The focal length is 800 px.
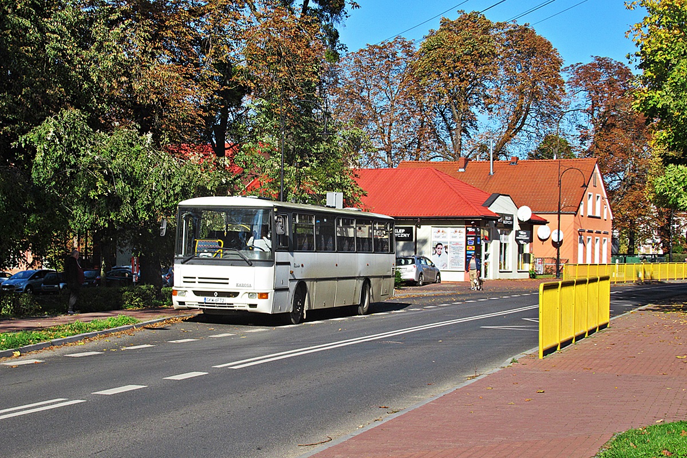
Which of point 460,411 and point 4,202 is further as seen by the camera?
point 4,202

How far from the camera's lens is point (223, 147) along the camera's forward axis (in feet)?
105

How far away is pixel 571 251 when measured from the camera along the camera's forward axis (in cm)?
6362

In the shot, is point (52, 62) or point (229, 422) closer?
point (229, 422)

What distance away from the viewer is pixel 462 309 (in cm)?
2609

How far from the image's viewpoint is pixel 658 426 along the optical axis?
7602 millimetres

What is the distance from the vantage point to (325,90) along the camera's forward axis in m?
41.8

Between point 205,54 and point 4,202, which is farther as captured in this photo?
point 205,54

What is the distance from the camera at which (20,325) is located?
56.8 ft

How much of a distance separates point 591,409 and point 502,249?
1763 inches

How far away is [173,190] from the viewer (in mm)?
22531

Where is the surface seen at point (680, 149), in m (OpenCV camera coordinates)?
(9.38, -2.22, 22.17)

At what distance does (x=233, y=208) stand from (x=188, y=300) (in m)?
2.42

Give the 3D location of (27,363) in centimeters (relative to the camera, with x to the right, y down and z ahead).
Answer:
(-501, 214, 1263)

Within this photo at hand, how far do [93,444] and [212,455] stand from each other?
1156 mm

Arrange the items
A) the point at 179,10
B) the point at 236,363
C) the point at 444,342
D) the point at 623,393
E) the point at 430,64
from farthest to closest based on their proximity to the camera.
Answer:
the point at 430,64 → the point at 179,10 → the point at 444,342 → the point at 236,363 → the point at 623,393

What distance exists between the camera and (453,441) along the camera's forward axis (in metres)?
7.35

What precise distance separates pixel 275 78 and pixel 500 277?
25.6 metres

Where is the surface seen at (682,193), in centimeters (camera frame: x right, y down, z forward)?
(874, -92, 2052)

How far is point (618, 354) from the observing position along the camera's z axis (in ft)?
46.0

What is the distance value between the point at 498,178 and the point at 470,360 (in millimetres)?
53500

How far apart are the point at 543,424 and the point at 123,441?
4122mm

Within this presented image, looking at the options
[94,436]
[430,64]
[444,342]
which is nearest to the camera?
[94,436]
